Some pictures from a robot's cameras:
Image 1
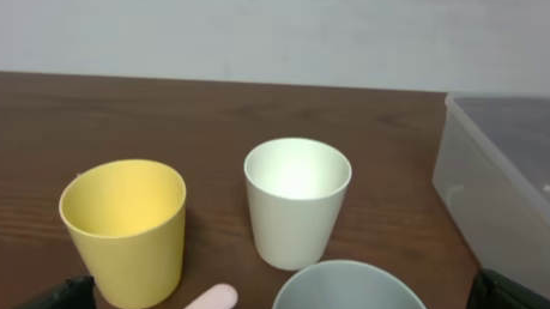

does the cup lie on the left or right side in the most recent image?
left
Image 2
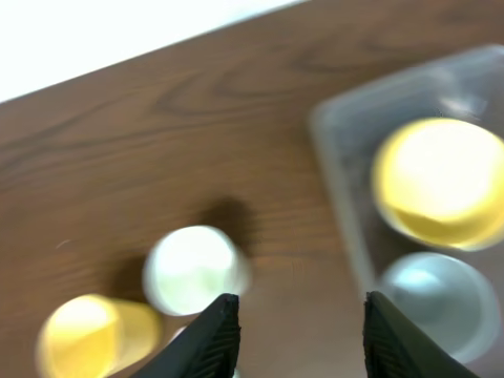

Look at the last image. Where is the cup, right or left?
right
